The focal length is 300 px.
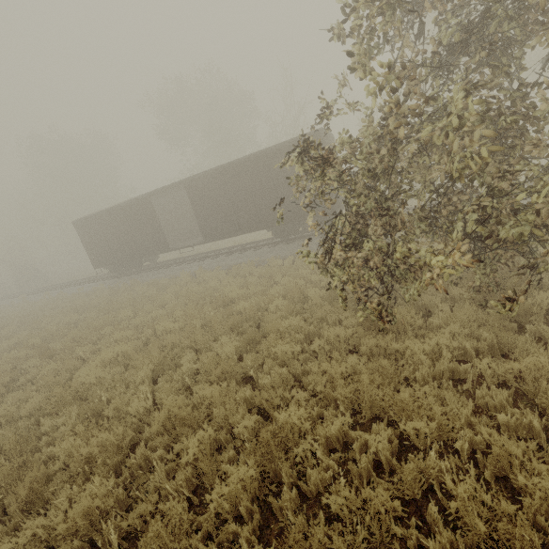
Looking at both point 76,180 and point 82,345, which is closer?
point 82,345

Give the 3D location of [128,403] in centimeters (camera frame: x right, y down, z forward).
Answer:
(-304, 269, 632)

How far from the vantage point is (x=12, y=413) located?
7.46 metres

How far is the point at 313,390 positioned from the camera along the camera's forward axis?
17.9ft

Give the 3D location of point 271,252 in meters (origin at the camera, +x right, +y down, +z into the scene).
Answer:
(-0.17, -1.20, 16.27)

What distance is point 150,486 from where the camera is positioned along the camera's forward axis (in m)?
4.59

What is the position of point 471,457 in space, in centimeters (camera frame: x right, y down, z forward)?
(238, 221, 357)

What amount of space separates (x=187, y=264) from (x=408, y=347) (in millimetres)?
16564

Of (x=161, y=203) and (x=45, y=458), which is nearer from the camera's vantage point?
(x=45, y=458)

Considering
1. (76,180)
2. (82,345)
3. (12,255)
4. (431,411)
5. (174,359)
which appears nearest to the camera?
(431,411)

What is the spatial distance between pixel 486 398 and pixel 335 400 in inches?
82.7

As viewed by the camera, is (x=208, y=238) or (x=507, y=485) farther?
(x=208, y=238)

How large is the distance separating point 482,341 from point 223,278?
37.2ft

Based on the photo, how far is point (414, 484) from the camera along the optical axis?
125 inches

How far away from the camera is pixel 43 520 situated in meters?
3.85

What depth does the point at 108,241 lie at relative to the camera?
69.1ft

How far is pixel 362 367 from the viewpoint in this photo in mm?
4940

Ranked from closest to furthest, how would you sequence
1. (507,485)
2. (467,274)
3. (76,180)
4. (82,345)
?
(507,485) < (467,274) < (82,345) < (76,180)

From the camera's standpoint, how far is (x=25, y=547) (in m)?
3.92

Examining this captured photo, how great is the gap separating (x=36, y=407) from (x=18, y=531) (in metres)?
3.69

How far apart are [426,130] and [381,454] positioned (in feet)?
15.5

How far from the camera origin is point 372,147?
535 centimetres
